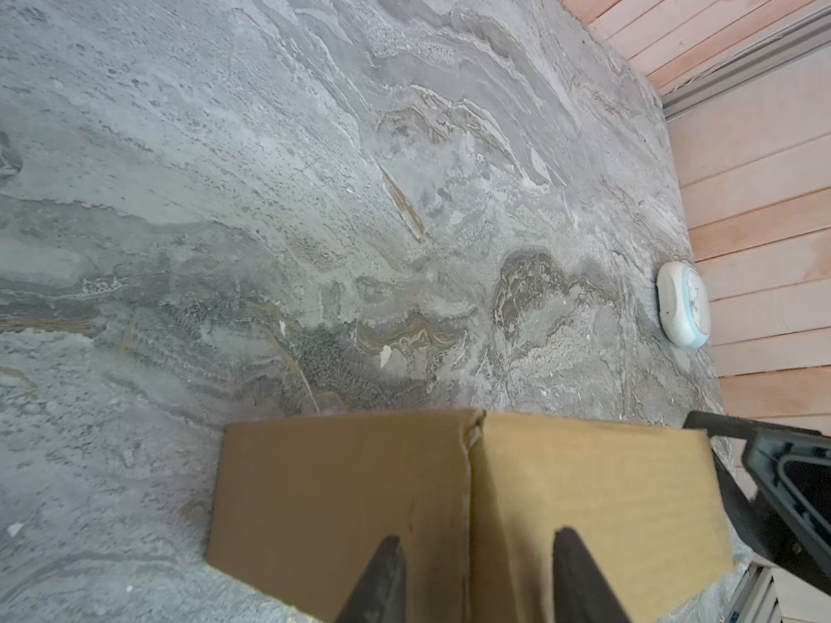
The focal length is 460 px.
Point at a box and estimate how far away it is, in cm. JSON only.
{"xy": [471, 481], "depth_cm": 9.9}
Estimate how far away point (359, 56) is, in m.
0.30
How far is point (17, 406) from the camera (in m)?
0.16
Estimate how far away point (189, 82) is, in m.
0.22
